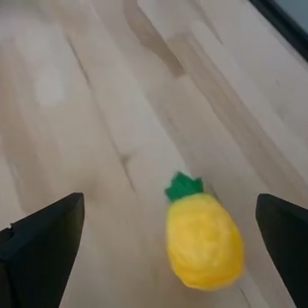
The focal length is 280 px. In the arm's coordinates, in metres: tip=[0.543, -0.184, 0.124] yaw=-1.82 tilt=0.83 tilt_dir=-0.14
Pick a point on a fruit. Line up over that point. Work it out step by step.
Fruit: pixel (206, 242)
Where the gripper would land: (175, 236)
Error right in the picture ≈ 0.018 m
Error up in the picture ≈ -0.005 m
Picture right, in the arm's axes = (cos(yaw), sin(yaw)) = (cos(-1.82), sin(-1.82)) = (-0.247, -0.969)
Picture up, in the arm's axes = (-sin(yaw), cos(yaw)) = (0.969, -0.247)
Move = error right × picture right + error up × picture up = 0.018 × (-0.247, -0.969) + (-0.005) × (0.969, -0.247) = (-0.009, -0.016) m
Target = tip + move = (0.543, -0.184) + (-0.009, -0.016) = (0.534, -0.200) m
Length of the move = √((-0.009)² + (-0.016)²) = 0.018 m
Lined up before the move (within 0.02 m)? 0.018 < 0.02, so yes
